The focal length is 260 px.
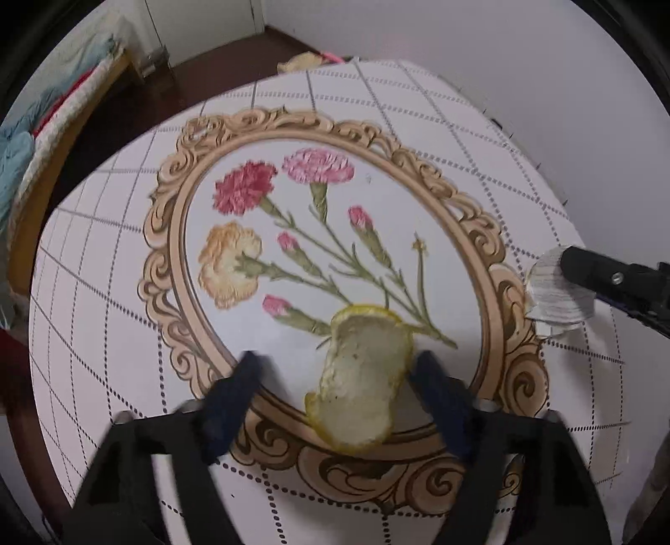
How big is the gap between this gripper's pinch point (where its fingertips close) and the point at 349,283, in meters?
0.036

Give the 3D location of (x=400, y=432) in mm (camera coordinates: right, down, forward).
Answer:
(31, 72, 108)

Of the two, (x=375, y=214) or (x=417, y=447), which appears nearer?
(x=417, y=447)

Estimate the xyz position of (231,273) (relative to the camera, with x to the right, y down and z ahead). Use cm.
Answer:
(-5.9, -0.7, 13.6)

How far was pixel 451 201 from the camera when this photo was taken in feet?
0.493

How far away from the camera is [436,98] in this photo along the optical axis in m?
0.194

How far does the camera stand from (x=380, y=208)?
14.8 cm

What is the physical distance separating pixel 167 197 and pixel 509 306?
0.808ft

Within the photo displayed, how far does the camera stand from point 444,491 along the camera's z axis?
95mm

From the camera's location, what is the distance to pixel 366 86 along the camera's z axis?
197mm

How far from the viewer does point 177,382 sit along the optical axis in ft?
0.379

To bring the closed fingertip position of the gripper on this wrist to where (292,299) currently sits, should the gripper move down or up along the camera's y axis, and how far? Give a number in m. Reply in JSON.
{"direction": "up", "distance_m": 0.027}

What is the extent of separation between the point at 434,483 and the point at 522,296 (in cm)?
12.0

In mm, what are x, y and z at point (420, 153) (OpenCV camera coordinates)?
(61, -97, 165)

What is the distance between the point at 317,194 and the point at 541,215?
174mm

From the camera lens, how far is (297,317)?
12.8 centimetres

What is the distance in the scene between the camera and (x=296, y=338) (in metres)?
0.124

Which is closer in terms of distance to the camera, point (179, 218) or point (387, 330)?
point (387, 330)

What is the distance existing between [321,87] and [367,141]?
0.321 feet

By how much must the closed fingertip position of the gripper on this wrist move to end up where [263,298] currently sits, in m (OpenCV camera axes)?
(-0.038, -0.027, 0.000)

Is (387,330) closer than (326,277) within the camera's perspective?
Yes

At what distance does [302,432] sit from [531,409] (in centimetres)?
13.3

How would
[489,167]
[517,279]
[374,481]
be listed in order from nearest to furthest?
1. [374,481]
2. [517,279]
3. [489,167]

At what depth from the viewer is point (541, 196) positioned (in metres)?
0.156

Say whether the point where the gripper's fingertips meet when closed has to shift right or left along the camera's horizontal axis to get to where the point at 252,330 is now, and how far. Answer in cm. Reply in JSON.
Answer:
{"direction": "left", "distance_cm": 4.3}

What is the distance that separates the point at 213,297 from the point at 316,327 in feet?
0.198

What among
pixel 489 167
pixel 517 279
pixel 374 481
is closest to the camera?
pixel 374 481
